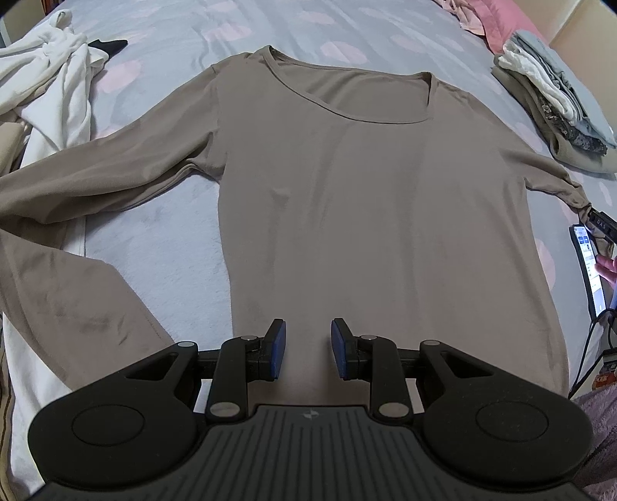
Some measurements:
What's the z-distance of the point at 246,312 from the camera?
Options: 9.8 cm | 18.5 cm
18.5 cm
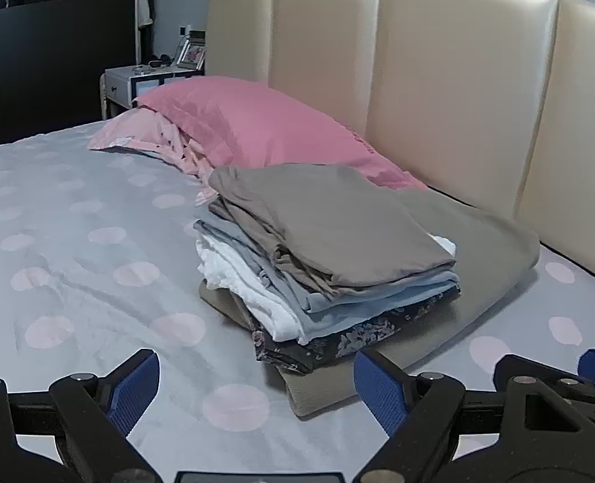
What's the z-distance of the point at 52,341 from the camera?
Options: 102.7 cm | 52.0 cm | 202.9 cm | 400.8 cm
52.0 cm
